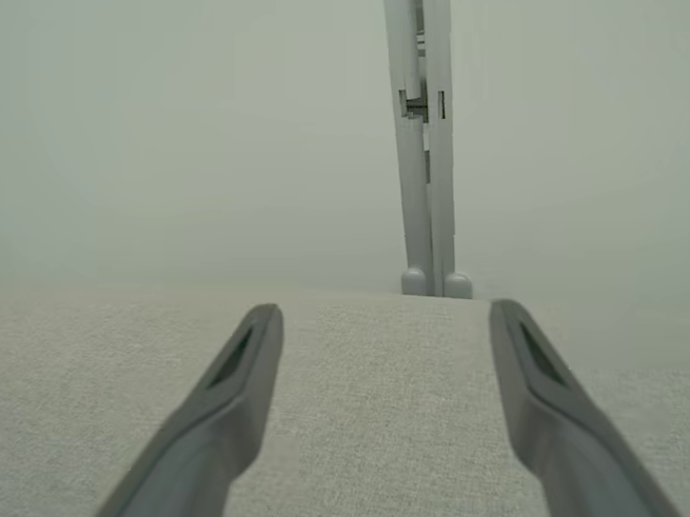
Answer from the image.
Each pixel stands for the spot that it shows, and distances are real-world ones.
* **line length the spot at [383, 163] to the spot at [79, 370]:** 0.474 m
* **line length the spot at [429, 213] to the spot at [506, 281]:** 0.149 m
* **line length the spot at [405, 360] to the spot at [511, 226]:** 0.391 m
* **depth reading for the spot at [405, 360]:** 0.380 m
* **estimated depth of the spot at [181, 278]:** 0.968 m
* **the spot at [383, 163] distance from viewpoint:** 0.741 m
